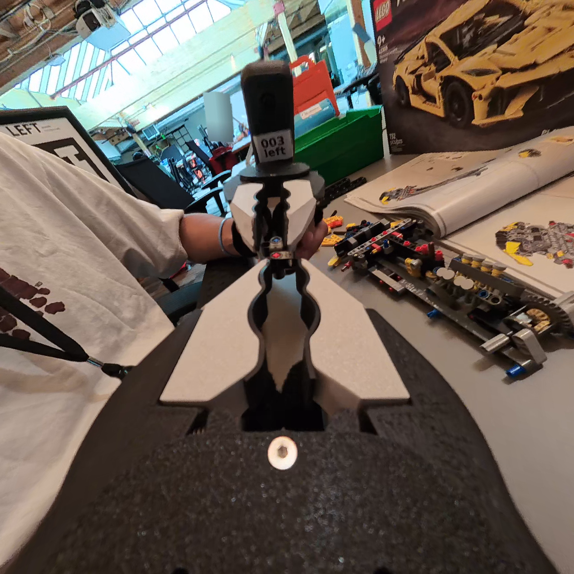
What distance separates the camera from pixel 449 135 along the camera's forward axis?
42.0cm

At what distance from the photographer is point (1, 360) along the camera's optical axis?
20.6 centimetres

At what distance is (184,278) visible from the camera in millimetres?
2427

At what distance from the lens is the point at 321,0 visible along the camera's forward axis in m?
4.881

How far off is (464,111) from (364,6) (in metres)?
5.732

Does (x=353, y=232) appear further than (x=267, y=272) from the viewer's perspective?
Yes

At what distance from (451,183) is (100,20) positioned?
502.3 centimetres

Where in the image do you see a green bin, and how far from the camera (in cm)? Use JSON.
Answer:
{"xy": [341, 146], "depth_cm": 53.3}

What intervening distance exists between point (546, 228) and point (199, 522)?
32.8cm

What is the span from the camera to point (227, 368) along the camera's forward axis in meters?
0.072

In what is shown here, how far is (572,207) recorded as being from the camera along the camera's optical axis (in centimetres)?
22.9

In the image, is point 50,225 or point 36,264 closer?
point 36,264

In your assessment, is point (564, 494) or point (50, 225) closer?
point (564, 494)

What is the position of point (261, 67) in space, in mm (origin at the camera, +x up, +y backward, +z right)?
(180, -197, -21)

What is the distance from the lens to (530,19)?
0.898 ft

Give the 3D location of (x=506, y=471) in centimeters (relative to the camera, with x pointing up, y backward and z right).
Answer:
(-9.7, -12.6, 11.5)

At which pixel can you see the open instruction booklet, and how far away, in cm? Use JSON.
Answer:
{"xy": [465, 192], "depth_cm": 26.6}

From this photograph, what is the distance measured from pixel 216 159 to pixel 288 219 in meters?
3.300

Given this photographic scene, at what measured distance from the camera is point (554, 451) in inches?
4.91
